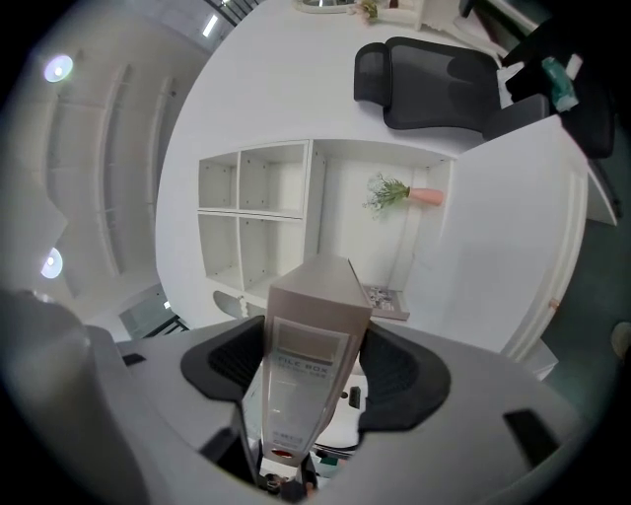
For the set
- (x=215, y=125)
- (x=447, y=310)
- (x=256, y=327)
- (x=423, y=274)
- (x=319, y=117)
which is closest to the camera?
(x=256, y=327)

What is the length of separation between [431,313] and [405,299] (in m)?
0.249

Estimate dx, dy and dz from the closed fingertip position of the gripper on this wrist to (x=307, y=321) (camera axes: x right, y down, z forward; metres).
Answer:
(0.002, -0.015, -0.033)

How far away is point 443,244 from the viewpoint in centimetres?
41.0

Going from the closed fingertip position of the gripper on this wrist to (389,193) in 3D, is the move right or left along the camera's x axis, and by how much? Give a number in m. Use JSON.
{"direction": "right", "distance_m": 0.263}

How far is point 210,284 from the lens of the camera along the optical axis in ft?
2.488

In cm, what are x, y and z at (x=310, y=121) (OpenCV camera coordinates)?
(-2.7, -62.9, 59.7)

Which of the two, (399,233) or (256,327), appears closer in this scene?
(256,327)

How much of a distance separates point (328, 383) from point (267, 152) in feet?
2.277

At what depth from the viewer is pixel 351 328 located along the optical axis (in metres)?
0.072

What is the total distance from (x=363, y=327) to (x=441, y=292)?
48.6 centimetres

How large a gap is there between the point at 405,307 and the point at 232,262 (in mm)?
1064

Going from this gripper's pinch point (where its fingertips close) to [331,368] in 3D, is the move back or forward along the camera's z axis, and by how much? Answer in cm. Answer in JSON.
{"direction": "back", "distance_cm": 3.1}

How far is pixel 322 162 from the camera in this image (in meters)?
0.589

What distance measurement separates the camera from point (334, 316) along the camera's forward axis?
0.238ft

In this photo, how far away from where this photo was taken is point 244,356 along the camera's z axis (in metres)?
0.065

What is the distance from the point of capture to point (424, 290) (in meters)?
0.486

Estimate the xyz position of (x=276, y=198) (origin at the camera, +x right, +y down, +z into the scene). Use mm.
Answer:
(-209, -273, 756)

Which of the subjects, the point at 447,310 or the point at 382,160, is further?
the point at 382,160

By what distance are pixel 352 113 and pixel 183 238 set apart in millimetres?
1569

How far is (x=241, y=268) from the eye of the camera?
0.661m

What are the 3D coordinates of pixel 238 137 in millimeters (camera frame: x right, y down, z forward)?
(-467, -677, 710)

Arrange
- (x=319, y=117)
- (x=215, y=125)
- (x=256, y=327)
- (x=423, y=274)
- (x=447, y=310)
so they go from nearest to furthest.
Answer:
(x=256, y=327), (x=447, y=310), (x=423, y=274), (x=319, y=117), (x=215, y=125)

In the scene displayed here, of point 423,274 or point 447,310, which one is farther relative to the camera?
point 423,274

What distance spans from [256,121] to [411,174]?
2.833 feet

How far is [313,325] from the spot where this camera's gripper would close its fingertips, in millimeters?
36

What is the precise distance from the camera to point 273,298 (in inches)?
2.95
